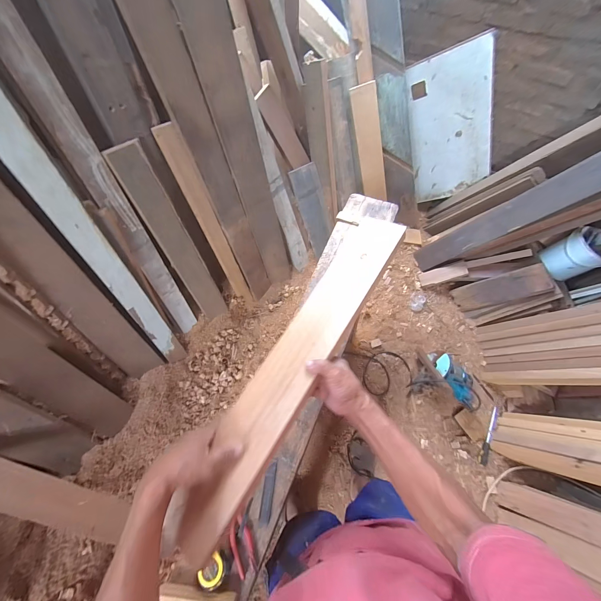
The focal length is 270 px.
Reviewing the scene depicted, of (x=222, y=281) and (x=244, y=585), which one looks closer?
(x=244, y=585)

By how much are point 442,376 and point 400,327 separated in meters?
0.332

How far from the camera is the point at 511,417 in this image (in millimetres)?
1195

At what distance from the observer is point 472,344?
1.359 metres

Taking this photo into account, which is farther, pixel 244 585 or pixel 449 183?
pixel 449 183

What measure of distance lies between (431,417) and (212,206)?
4.256 ft

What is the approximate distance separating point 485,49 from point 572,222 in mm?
743

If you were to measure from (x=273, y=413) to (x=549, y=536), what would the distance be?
4.061 ft

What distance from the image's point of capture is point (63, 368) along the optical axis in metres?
0.792

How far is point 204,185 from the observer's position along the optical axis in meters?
0.895

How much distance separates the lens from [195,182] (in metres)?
0.890

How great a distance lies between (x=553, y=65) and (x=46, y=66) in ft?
5.233

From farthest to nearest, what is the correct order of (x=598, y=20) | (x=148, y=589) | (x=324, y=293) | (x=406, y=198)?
(x=406, y=198), (x=598, y=20), (x=324, y=293), (x=148, y=589)

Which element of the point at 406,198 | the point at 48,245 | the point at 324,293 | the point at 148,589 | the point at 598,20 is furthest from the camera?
the point at 406,198

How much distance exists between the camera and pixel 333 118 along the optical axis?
110.0 cm

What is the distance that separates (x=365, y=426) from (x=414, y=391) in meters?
0.975

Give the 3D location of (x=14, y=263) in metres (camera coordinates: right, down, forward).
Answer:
(-0.670, -0.086, 0.639)

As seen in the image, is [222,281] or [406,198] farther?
[406,198]

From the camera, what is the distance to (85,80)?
63.9 centimetres

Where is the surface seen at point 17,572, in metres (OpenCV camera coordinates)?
(-0.782, 0.750, 0.752)

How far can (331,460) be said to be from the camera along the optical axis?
3.945 ft

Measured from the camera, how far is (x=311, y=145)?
118.5 cm

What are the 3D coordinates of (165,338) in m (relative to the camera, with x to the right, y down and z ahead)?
(-0.512, 0.145, 1.032)
